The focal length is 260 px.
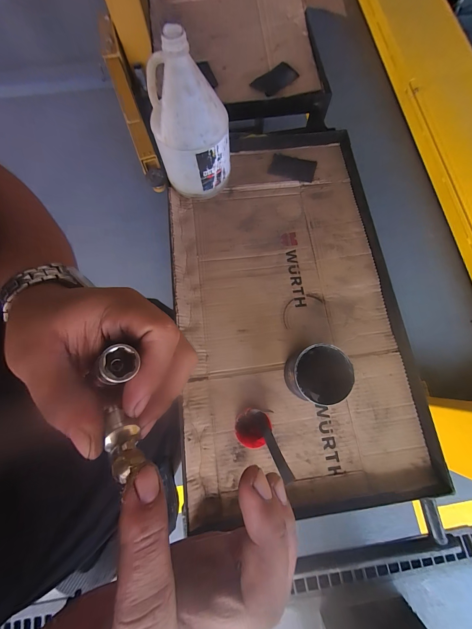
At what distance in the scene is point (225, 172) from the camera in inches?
21.90

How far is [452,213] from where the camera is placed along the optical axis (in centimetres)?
136.8

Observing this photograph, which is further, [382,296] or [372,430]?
[382,296]

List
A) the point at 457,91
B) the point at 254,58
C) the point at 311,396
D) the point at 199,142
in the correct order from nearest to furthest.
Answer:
1. the point at 311,396
2. the point at 199,142
3. the point at 254,58
4. the point at 457,91

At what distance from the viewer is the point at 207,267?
575 millimetres

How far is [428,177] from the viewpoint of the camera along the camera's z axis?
1491mm

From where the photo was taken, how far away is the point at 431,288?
4.636 feet

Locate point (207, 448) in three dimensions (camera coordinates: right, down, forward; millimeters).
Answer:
(-53, 250, 487)

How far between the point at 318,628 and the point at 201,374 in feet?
4.12

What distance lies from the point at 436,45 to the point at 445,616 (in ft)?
8.57

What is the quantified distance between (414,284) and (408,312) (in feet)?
0.57

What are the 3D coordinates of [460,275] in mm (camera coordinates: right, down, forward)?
(1190, -204, 1323)

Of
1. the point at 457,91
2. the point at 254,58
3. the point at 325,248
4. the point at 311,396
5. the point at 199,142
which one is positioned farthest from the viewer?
the point at 457,91

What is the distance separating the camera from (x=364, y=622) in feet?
3.24

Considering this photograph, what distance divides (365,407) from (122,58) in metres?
2.34

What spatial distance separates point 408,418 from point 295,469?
237 mm

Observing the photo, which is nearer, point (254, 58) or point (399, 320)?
point (399, 320)

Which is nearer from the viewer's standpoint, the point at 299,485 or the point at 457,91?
the point at 299,485

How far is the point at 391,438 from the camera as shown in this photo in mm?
479

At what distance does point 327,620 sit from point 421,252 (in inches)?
68.47

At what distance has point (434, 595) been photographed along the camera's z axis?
104.7cm

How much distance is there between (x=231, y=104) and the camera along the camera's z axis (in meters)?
0.65

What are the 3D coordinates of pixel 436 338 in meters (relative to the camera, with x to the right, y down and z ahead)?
(1.148, 0.139, 1.434)
